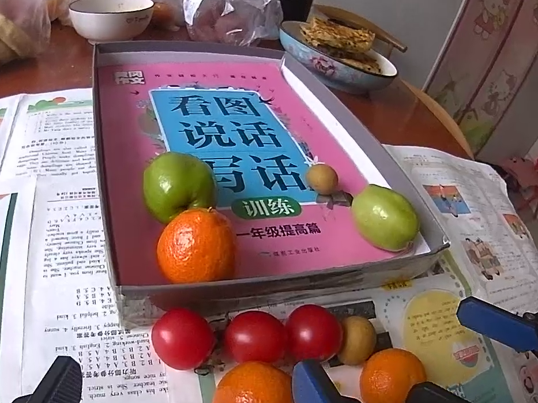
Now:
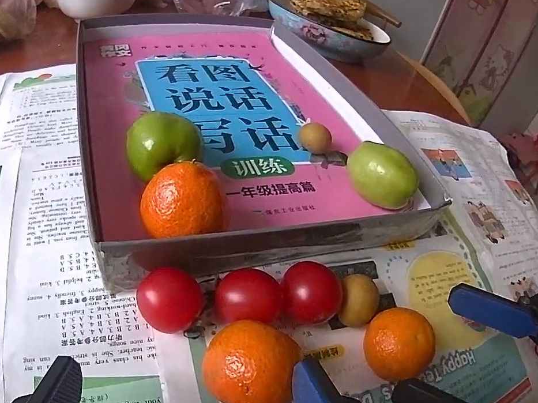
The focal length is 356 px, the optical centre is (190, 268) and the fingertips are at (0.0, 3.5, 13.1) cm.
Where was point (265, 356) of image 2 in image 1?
[271, 397]
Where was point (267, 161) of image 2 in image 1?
[276, 201]
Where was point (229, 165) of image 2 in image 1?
[239, 205]
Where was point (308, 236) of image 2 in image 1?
[313, 281]
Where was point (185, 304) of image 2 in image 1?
[197, 344]
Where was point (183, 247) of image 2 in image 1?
[197, 292]
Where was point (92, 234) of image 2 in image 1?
[110, 274]
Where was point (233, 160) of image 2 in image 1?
[243, 200]
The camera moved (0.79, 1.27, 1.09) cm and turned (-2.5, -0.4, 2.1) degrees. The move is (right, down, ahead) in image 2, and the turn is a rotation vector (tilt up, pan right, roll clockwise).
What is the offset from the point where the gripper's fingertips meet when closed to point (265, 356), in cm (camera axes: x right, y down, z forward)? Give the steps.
Same point in image 1: (271, 397)
Lens distortion: too large to triangulate
Depth by eye ≈ 12.3 cm
Right of the camera = (x − centre x) × depth / focal length = (265 − 190) × 12.3 / 356 = 2.6 cm
Down from the camera = (y − centre y) × depth / focal length = (356 − 268) × 12.3 / 356 = 3.0 cm
Offset = (right, down, depth) − fingertips = (2.6, 3.0, 12.3) − (0.0, 3.5, 13.1) = (2.6, -0.5, -0.8) cm
Is that point where the fingertips would close? maybe
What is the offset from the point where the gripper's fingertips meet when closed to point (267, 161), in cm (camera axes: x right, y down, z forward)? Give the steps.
Same point in image 1: (276, 201)
Lens distortion: too large to triangulate
Depth by eye ≈ 22.9 cm
Right of the camera ≈ 5.2 cm
Down from the camera ≈ -7.3 cm
Offset = (right, down, depth) − fingertips = (5.2, -7.3, 22.9) − (0.0, 3.5, 13.1) = (5.2, -10.8, 9.8) cm
Is that point where the fingertips would close? no
